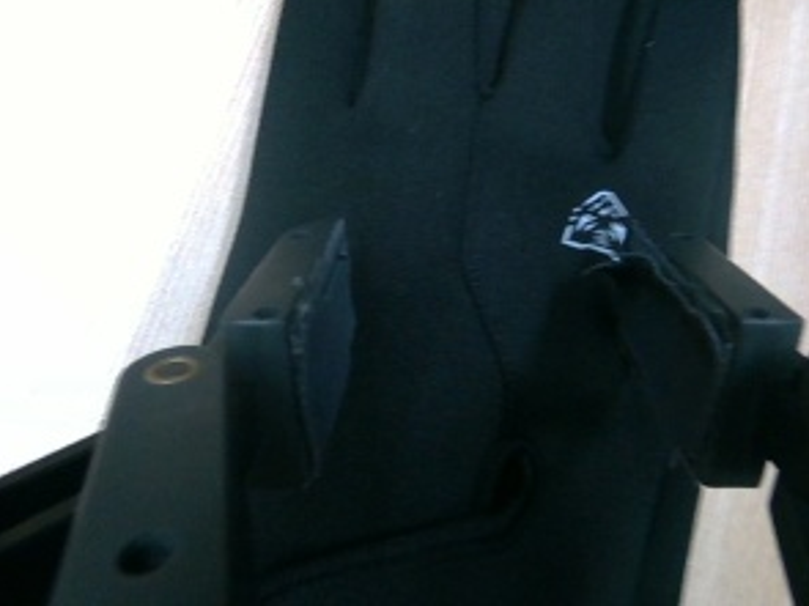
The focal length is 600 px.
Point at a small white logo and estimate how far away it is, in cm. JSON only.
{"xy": [599, 220], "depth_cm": 11.7}
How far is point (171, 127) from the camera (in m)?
0.13
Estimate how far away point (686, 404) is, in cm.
8.0
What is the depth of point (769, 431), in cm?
7.5
